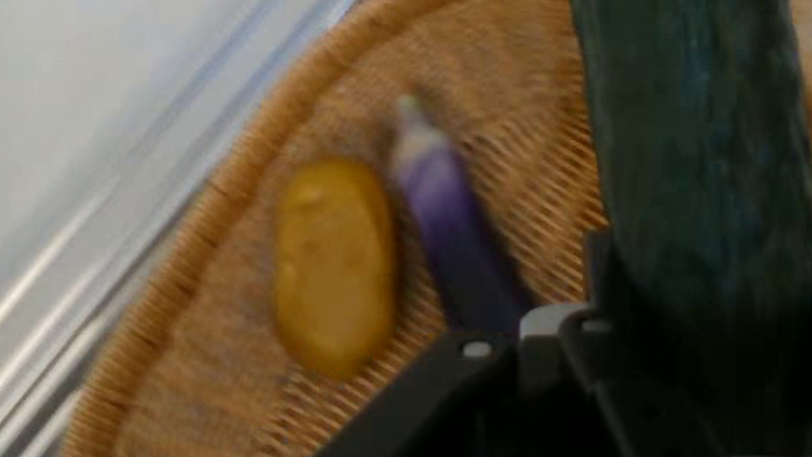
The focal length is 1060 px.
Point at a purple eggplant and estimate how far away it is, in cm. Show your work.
Pixel: (452, 233)
Opposite edges: (419, 235), (479, 204)
Size in the image = √((479 − 419)² + (235 − 204)²) = 68 px
Real size ≈ 2.9 cm
Distance = focal length × real size ÷ size in the image = 1060 × 2.9 ÷ 68 = 45.2 cm
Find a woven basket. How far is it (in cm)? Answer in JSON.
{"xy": [182, 391], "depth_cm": 45.5}
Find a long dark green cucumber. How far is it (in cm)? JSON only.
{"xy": [679, 23], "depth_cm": 13.9}
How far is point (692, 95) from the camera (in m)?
0.141
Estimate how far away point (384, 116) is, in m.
0.472
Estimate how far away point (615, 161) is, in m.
0.150
